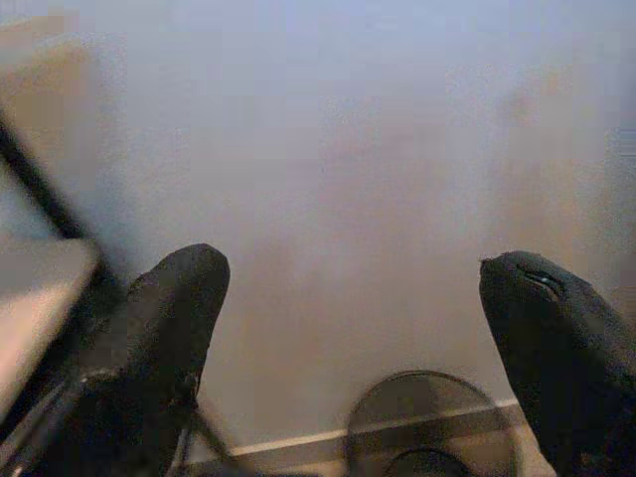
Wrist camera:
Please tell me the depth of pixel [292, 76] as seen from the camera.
16.6 inches
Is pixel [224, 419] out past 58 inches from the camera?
Nope
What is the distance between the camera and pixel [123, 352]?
2.4 inches
